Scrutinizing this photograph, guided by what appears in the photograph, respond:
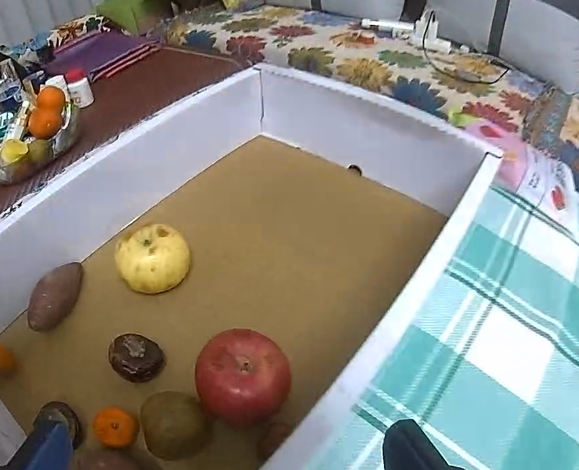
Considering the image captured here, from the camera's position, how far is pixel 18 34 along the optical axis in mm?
2149

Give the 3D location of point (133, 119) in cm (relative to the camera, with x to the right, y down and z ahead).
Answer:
(-30.5, -24.5, 77.5)

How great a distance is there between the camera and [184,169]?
18.43 inches

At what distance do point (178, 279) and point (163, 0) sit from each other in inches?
58.68

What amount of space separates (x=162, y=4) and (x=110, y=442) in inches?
63.96

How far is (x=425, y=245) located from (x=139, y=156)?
12.01 inches

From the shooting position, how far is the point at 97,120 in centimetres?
78.5

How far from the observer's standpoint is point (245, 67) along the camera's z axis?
0.95m

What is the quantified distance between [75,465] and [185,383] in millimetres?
111

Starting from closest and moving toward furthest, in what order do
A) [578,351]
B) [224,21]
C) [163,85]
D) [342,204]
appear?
1. [578,351]
2. [342,204]
3. [163,85]
4. [224,21]

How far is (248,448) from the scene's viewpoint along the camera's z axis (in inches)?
10.43

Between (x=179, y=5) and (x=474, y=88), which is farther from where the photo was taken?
(x=179, y=5)

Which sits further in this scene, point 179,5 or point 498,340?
point 179,5

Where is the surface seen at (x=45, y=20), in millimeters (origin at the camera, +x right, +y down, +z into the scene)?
(-1594, -1615, 2256)

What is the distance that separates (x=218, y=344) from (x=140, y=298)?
0.421ft

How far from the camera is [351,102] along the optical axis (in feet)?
1.46

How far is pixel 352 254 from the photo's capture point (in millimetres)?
400

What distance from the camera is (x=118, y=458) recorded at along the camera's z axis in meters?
0.23

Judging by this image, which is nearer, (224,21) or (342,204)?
(342,204)

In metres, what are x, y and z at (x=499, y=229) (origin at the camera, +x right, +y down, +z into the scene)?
(0.248, -0.015, 0.443)

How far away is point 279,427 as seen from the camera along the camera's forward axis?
25.4 centimetres

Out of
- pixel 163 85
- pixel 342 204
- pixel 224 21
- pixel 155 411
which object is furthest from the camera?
pixel 224 21

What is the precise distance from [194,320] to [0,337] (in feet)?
0.66
